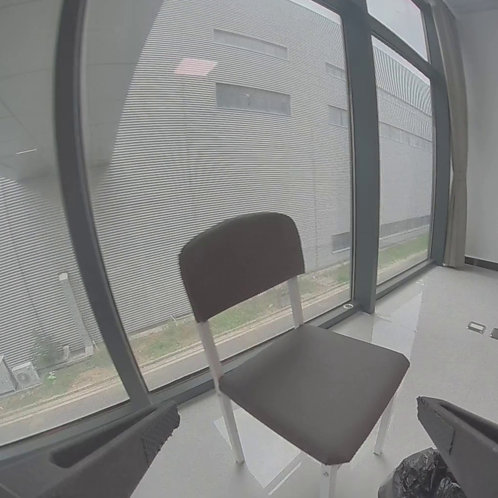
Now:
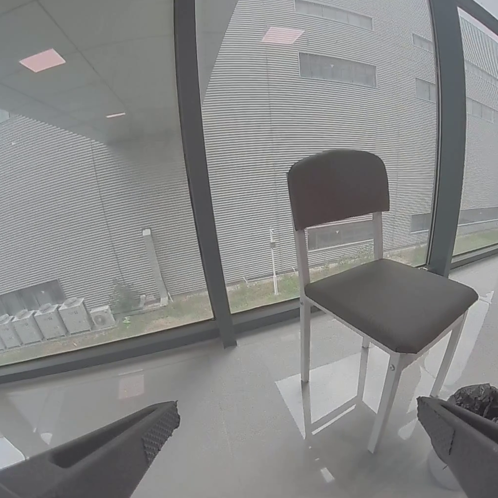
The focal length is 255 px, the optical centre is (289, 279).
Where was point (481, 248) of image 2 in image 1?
[403, 272]
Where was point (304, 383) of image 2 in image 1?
[239, 464]
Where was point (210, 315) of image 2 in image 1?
[126, 395]
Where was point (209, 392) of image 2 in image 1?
[140, 488]
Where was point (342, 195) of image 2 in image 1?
[249, 270]
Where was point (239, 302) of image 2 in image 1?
[156, 376]
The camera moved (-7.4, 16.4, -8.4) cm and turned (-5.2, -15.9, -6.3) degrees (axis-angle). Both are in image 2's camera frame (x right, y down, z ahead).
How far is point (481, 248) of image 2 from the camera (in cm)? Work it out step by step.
Match in image 1: (403, 272)
Lens distortion: too large to triangulate
Depth ≈ 197.6 cm
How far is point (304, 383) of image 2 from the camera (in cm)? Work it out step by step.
Match in image 1: (239, 464)
Lens distortion: too large to triangulate
Depth ≈ 93.8 cm
